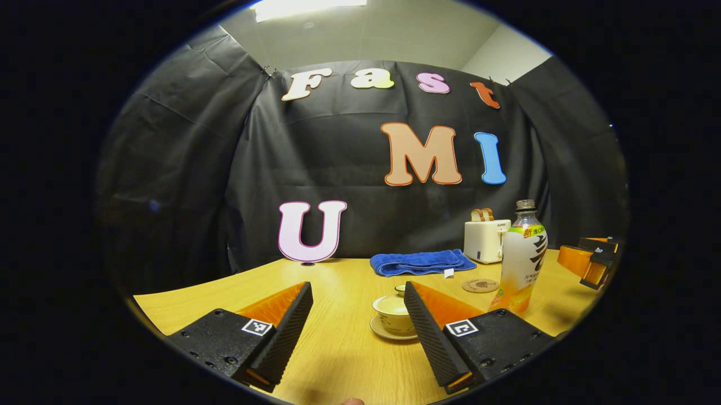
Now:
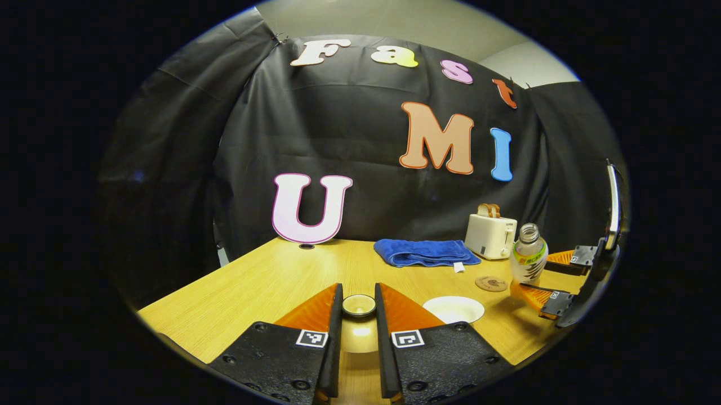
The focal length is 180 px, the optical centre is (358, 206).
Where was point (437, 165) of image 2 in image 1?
[423, 179]
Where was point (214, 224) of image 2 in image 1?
[227, 247]
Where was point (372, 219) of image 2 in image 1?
[368, 237]
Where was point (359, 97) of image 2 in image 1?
[343, 126]
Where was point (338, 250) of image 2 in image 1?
[336, 266]
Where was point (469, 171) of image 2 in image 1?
[457, 180]
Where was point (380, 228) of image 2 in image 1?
[376, 245]
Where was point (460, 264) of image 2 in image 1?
[451, 270]
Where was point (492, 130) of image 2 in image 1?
[476, 135]
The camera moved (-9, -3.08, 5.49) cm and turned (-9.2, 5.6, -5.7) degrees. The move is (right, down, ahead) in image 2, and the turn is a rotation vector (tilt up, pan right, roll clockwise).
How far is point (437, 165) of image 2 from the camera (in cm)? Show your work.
Match in image 1: (423, 179)
Lens distortion: too large to triangulate
Estimated depth ≈ 63.4 cm
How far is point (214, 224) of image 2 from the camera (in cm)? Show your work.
Match in image 1: (227, 247)
Lens distortion: too large to triangulate
Estimated depth ≈ 50.7 cm
